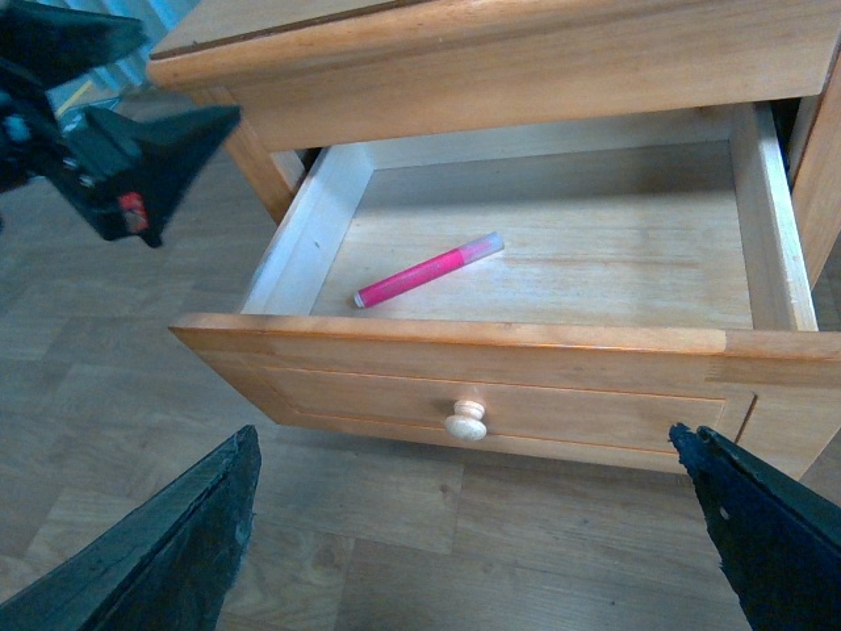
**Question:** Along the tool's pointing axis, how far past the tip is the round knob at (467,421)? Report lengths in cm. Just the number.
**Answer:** 15.7

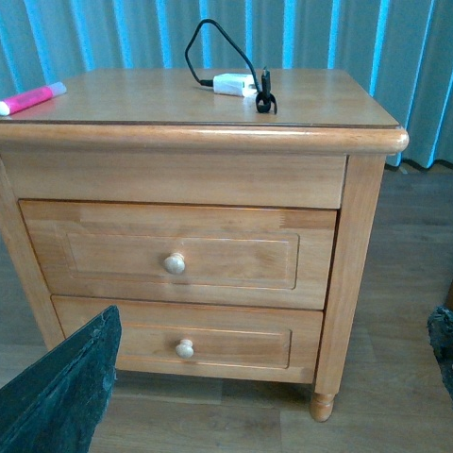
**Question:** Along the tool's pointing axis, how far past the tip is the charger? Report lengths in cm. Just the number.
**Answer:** 43.4

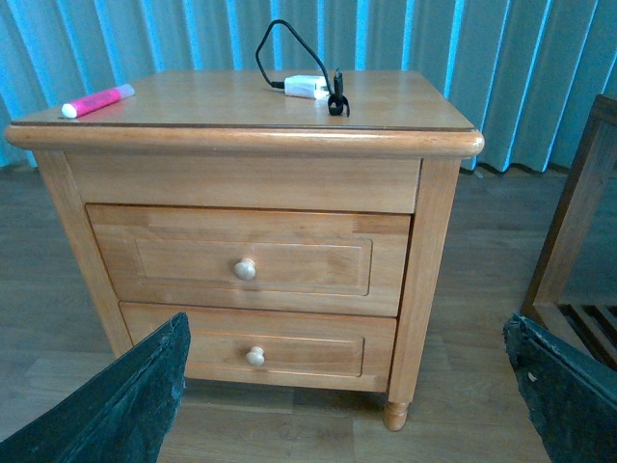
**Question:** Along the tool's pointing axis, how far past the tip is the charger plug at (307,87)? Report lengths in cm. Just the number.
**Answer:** 43.3

